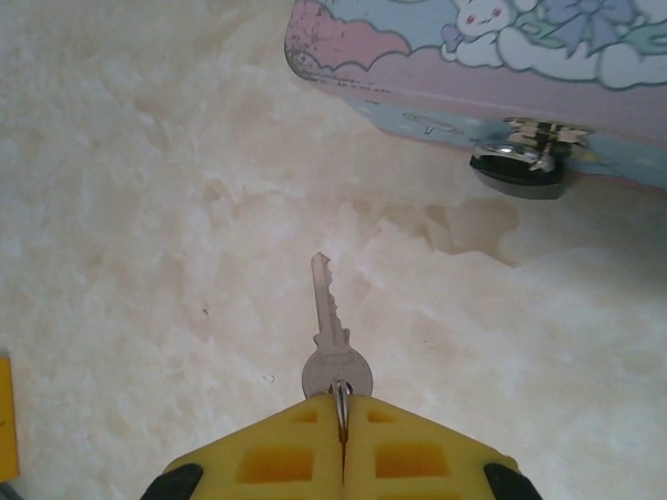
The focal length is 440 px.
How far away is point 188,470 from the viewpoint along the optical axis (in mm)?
62

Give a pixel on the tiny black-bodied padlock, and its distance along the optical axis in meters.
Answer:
(519, 169), 0.145 meters

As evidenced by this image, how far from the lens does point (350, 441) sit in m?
0.070

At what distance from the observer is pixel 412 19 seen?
126 mm

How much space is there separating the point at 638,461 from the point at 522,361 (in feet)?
0.164

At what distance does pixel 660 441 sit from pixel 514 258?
0.081m

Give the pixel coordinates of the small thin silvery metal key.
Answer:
(334, 337)

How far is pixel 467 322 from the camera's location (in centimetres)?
18.5

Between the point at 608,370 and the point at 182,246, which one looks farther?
the point at 182,246

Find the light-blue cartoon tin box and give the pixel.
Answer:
(481,49)

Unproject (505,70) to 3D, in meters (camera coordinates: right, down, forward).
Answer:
(0.045, -0.047, 0.113)

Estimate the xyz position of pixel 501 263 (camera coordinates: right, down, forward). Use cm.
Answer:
(6.9, 0.6, 18.0)

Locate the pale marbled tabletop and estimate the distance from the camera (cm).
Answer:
(137, 182), 28.9 cm

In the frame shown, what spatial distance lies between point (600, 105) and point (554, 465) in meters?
0.135

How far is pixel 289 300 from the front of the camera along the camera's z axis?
0.227 metres

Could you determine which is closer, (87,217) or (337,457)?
(337,457)

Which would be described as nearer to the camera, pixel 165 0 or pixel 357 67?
pixel 357 67

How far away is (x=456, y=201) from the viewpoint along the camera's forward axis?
0.190 meters

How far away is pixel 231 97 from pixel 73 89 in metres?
0.160

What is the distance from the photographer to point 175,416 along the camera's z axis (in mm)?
260

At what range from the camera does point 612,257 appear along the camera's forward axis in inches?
6.36
